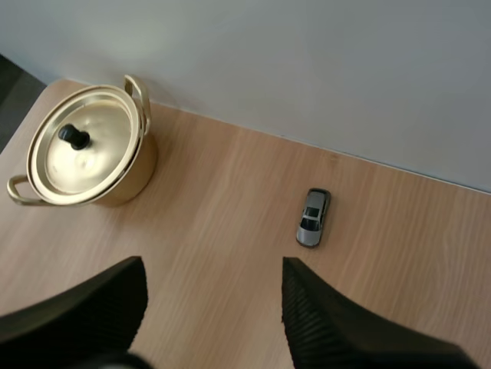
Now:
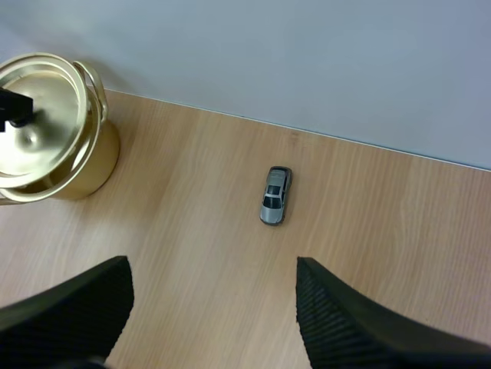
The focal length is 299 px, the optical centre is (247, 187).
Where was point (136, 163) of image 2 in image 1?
[173, 174]
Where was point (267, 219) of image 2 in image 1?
[303, 241]
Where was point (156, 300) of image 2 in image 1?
[186, 313]
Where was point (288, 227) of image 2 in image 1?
[323, 251]
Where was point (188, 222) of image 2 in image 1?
[222, 237]
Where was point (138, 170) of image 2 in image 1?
[175, 181]
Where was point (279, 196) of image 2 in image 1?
[318, 218]
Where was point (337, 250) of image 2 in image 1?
[374, 279]
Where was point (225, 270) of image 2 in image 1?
[257, 289]
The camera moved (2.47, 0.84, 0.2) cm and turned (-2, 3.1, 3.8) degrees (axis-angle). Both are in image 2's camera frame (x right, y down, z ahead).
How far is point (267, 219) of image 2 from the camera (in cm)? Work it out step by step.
Same point in image 1: (303, 241)
Lens distortion: small
With the camera's turn undone = (303, 241) rotated by (2, -3.1, -3.8) degrees = (289, 227)
Shift in x = 289 − 267 = 22 px
Pixels from centre = 289 − 247 = 42 px
Depth = (focal length × move right − pixels from centre × move ahead) ÷ shift = (299 × 2.47 − 42 × 0.2) ÷ 22 = (738.53 − 8.4) ÷ 22 = 730.13 ÷ 22 = 33.2 cm
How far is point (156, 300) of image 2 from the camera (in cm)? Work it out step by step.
Same point in image 1: (186, 313)
Lens distortion: small
With the camera's turn undone = (186, 313) rotated by (2, -3.1, -3.8) degrees = (178, 307)
Shift in x = 178 − 156 = 22 px
Pixels from centre = 178 − 247 = -69 px
Depth = (focal length × move right − pixels from centre × move ahead) ÷ shift = (299 × 2.47 − (-69) × 0.2) ÷ 22 = (738.53 − (-13.8)) ÷ 22 = 752.33 ÷ 22 = 34.2 cm
